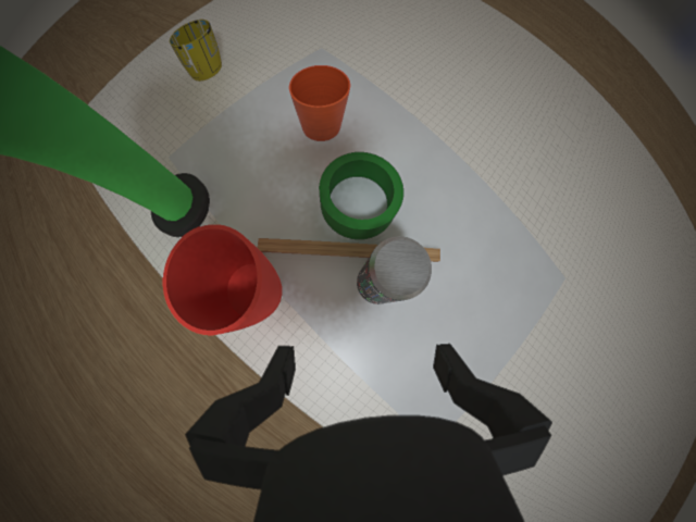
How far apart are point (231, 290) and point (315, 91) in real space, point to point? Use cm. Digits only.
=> 29.1
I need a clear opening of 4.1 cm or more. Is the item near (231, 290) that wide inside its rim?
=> Yep
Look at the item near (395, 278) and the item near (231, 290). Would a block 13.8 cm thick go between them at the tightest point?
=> Nope
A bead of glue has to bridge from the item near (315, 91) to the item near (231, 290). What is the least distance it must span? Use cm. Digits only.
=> 17.0
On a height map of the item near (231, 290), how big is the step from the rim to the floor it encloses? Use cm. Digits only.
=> 13.7
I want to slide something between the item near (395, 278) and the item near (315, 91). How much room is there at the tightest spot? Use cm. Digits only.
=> 17.6
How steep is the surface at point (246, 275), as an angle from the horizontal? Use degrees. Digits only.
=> 0
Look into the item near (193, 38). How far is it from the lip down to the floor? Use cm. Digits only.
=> 9.2
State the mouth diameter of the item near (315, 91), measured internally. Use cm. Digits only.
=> 7.0
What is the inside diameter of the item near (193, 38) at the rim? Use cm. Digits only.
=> 6.9
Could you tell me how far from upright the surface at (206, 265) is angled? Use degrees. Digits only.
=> 3
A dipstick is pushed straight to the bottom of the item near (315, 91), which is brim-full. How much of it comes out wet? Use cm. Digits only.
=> 8.3
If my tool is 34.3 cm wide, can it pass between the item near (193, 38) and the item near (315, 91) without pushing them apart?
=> Nope
